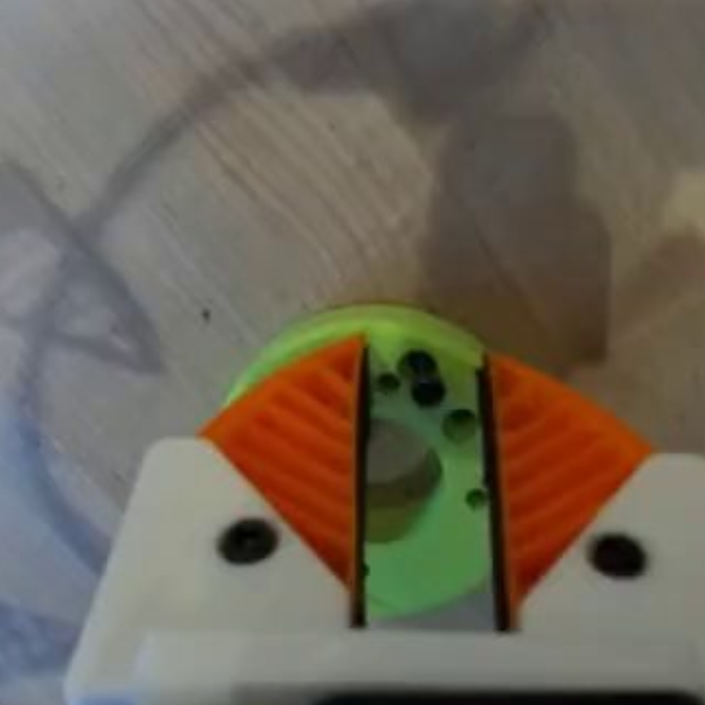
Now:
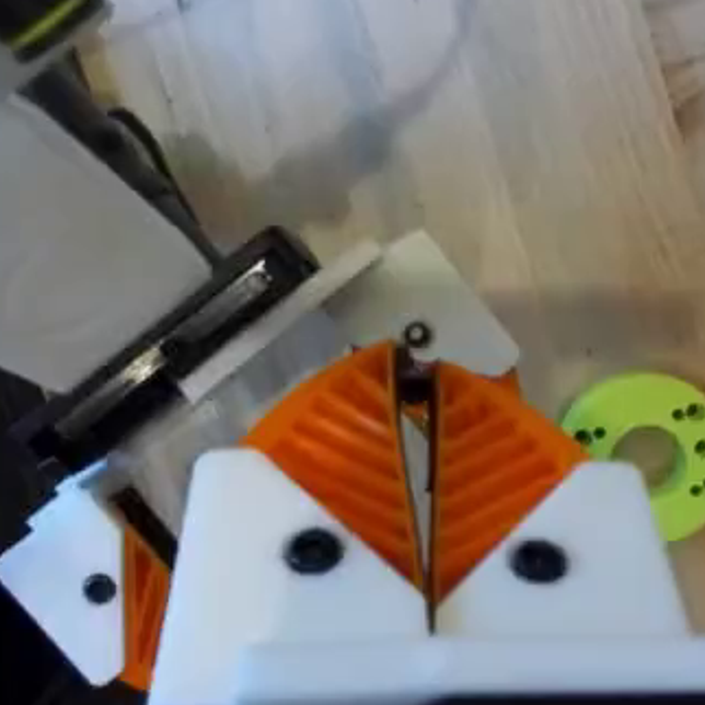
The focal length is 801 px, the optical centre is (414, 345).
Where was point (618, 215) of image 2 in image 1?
[141, 35]
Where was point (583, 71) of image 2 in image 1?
out of view
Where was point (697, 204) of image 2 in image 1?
out of view
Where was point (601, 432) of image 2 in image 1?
hidden
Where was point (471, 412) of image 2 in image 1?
on the gripper
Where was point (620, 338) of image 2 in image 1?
[247, 270]
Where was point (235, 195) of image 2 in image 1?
out of view
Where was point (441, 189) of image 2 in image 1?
out of view
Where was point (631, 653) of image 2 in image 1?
on the gripper
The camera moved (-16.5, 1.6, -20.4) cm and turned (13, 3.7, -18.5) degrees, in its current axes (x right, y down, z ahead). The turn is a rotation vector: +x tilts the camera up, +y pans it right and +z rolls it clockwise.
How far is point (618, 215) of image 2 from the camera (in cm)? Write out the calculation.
Match in image 1: (141, 35)
Lens distortion: small
With the camera's turn undone = (141, 35) rotated by (-13, -3.7, 18.5) degrees = (184, 150)
Shift in x = 184 − 618 = -434 px
Pixels from centre = 184 − 414 = -230 px
Depth = (focal length × move right − pixels from centre × move ahead) / shift = (801 × (-16.5) − (-230) × (-20.4)) / (-434) = (-13216.5 − 4692) / (-434) = -17908.5 / (-434) = 41.3 cm
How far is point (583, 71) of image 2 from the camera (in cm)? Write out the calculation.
Match in image 1: out of view, so can't triangulate
Depth ≈ 40.9 cm
